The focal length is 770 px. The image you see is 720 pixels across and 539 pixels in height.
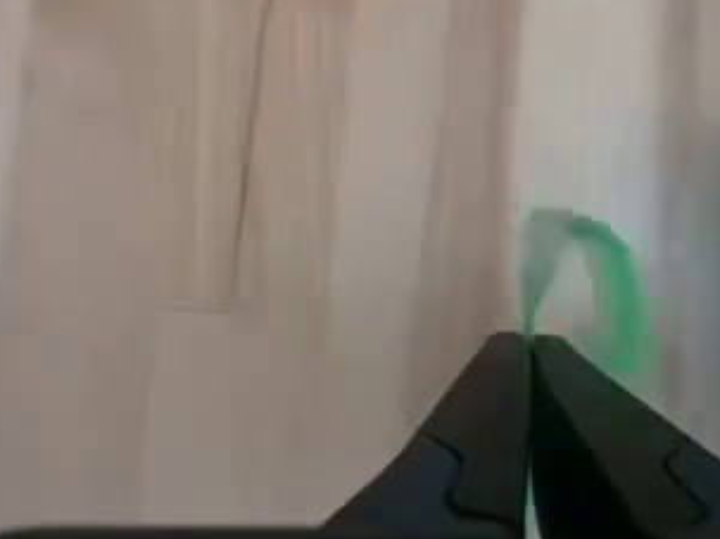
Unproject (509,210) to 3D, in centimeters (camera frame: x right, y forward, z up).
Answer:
(3.9, 19.7, 1.5)

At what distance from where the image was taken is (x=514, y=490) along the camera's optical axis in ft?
0.210

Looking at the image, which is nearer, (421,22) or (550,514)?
(550,514)

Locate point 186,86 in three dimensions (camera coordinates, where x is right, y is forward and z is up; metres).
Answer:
(-0.046, 0.212, 0.049)

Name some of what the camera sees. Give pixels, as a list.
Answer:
- green rubber band (597,288)

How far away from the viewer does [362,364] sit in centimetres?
20.2

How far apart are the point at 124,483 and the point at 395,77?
12.7 cm

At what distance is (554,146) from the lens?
0.196 m

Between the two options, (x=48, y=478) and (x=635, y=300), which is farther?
(x=48, y=478)

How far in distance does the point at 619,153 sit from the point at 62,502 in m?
0.170

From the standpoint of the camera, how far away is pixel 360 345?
0.663 ft

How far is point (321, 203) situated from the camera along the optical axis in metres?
0.205

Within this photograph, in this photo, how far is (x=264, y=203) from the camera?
0.207 m

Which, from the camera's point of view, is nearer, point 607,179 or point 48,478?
point 607,179

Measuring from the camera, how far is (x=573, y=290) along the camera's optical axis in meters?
0.194

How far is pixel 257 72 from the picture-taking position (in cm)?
20.9
